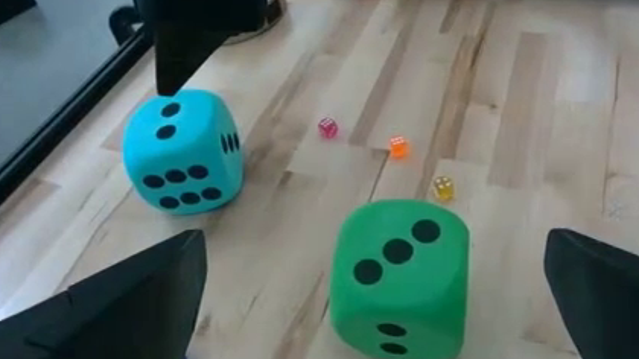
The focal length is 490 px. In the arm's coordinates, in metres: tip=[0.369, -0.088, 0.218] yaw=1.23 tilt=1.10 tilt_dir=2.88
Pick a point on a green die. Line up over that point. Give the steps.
Green die: at (402, 280)
Going straight down, the gripper lands: below the image
Offset right in the image: about 0.004 m
Offset up in the image: about 0.077 m
Image right, in the arm's axes = (cos(yaw), sin(yaw)) = (cos(1.23), sin(1.23)) = (0.334, 0.942)
Image up, in the arm's axes = (-sin(yaw), cos(yaw)) = (-0.942, 0.334)
Move = offset right * image right + offset up * image up = 0.004 * (0.334, 0.942) + 0.077 * (-0.942, 0.334) = (-0.071, 0.029) m
Goal = tip + move = (0.369, -0.088) + (-0.071, 0.029) = (0.298, -0.059) m
Distance to move = sqrt((-0.071)^2 + 0.029^2) = 0.077 m
Lined up before the move (within 0.02 m)? 0.077 >= 0.02, so no
